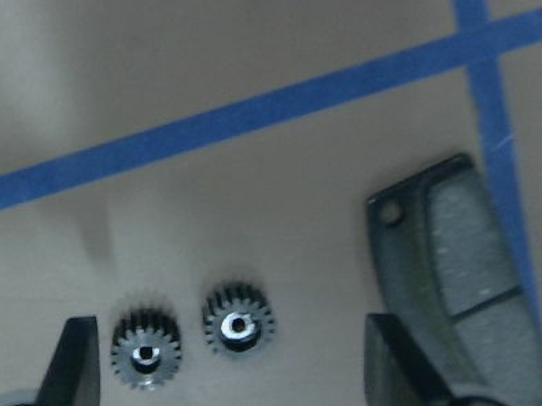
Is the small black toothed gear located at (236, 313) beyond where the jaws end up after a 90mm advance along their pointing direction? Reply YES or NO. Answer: NO
